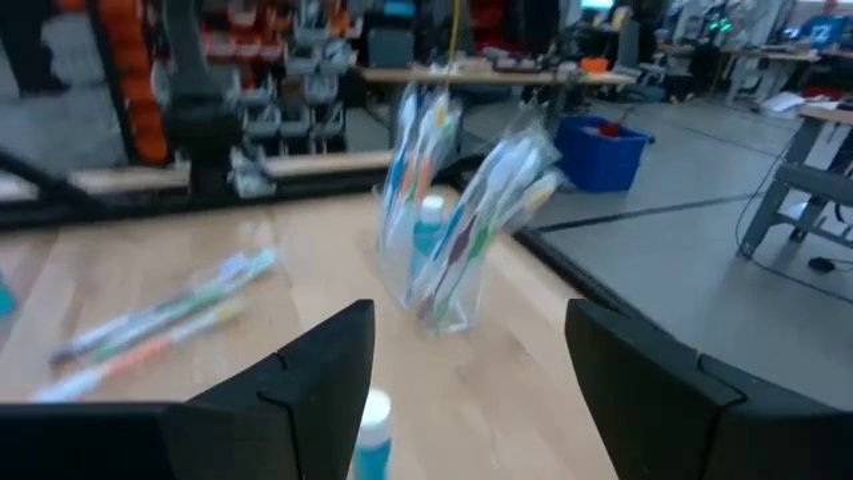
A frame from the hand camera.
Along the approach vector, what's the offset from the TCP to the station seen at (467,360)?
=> 23.0 cm from the fingertips.
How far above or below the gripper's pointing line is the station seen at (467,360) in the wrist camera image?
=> Estimate: 18.1 cm down.
